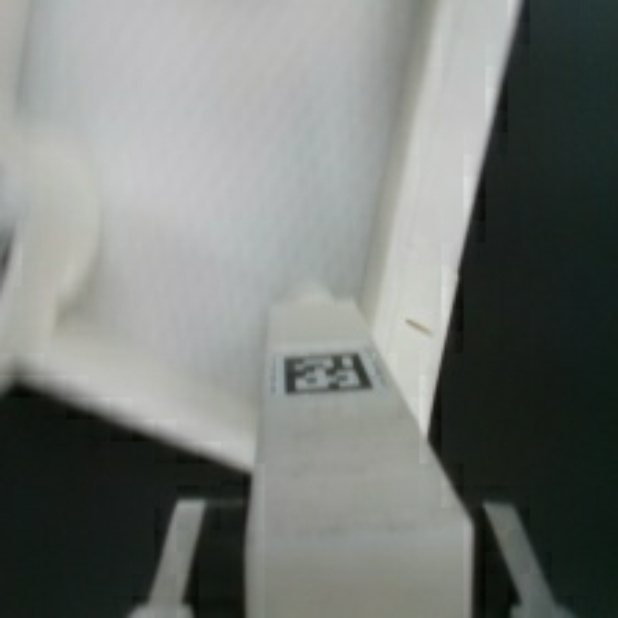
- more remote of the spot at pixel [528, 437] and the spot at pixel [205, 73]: spot at pixel [528, 437]
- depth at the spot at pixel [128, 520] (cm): 18.6
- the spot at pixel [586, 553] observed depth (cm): 21.5
